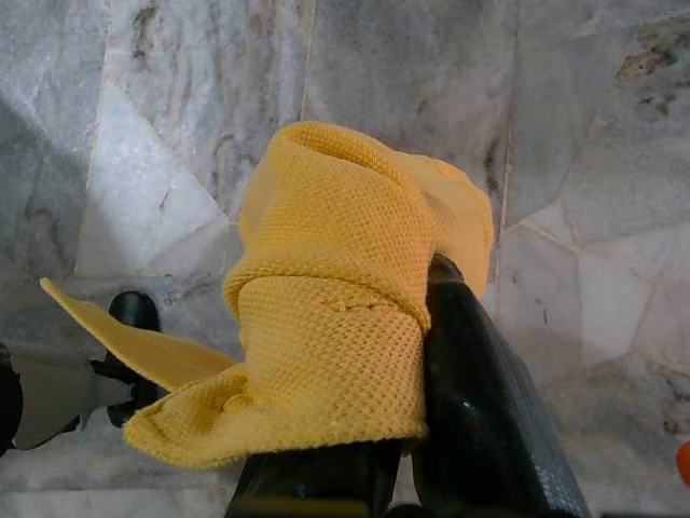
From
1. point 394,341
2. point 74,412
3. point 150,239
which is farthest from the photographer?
point 150,239

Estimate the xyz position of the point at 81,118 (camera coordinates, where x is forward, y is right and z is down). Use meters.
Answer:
(0.680, -0.417, -0.215)

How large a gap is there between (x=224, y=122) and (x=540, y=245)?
21.09 inches

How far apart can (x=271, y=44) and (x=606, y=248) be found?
0.62m

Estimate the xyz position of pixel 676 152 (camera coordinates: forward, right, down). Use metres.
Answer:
(0.690, 0.532, -0.162)

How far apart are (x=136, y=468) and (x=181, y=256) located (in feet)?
1.10

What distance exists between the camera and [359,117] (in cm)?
68.1

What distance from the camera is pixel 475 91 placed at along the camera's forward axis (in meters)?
0.69

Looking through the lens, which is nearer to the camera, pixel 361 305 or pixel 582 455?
pixel 361 305

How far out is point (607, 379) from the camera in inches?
26.99

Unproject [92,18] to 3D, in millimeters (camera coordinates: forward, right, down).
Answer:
(687, -403, -375)

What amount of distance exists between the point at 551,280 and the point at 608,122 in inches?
10.59

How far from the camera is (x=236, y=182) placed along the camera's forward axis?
0.68m

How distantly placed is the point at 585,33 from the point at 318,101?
1.459ft

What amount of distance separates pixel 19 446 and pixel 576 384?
2.370ft

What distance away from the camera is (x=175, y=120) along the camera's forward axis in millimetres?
679

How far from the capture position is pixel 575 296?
68.6 cm

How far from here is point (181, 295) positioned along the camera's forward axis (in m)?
0.67

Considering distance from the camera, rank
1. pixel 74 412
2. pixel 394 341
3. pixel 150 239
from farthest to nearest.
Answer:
pixel 150 239, pixel 74 412, pixel 394 341

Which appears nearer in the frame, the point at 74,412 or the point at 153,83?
the point at 74,412

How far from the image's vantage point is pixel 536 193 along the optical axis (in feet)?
2.25

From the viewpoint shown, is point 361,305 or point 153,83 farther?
point 153,83

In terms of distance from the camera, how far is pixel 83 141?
0.68 m
